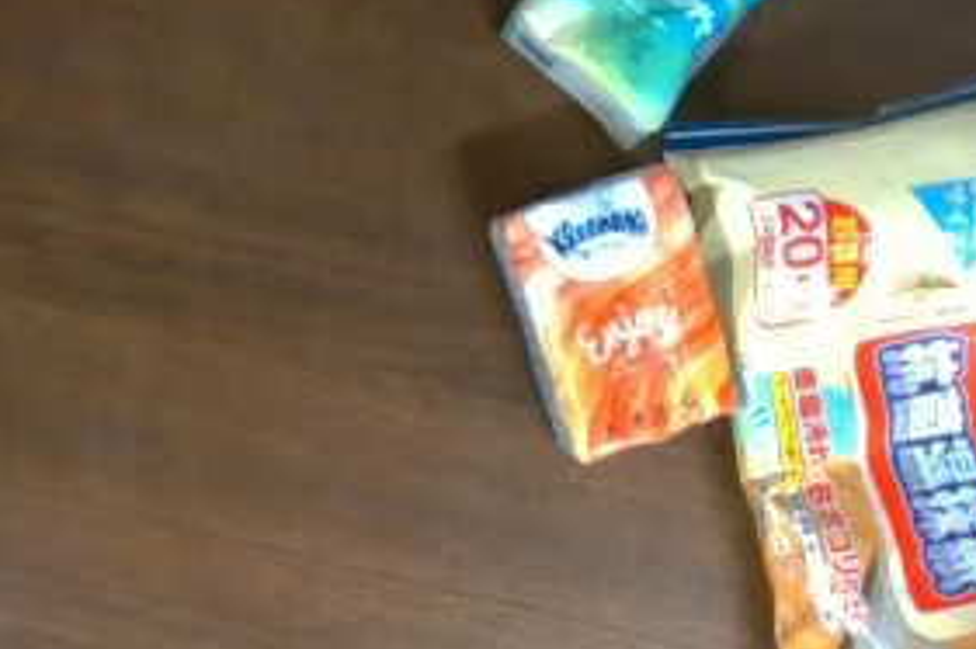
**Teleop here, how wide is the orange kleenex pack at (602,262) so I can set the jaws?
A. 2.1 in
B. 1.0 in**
A. 2.1 in

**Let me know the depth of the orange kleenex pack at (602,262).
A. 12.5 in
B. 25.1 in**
A. 12.5 in

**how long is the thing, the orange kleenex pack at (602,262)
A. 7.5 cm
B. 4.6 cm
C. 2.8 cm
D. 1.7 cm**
A. 7.5 cm

